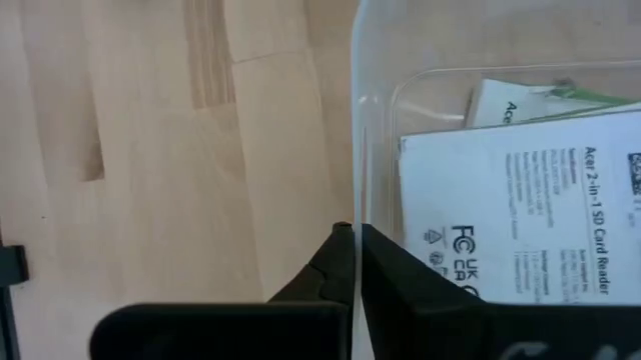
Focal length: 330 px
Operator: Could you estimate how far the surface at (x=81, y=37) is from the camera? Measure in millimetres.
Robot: approximately 187 millimeters
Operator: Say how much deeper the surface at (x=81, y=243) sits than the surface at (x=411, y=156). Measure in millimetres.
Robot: approximately 66 millimeters
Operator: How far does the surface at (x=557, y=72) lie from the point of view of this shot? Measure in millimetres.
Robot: approximately 135 millimeters
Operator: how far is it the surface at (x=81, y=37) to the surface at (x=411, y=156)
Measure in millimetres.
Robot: approximately 200 millimeters
